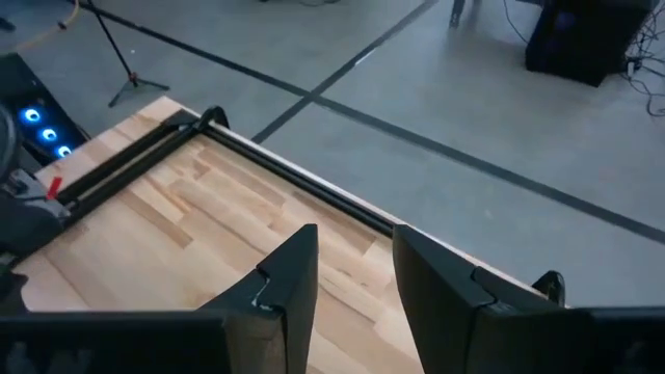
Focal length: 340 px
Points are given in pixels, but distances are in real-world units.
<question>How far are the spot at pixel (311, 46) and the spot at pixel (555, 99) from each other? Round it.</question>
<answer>1.8 meters</answer>
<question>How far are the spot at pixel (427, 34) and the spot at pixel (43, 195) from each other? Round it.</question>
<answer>2.8 meters</answer>
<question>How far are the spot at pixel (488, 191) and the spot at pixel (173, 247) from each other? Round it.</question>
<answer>1.6 meters</answer>
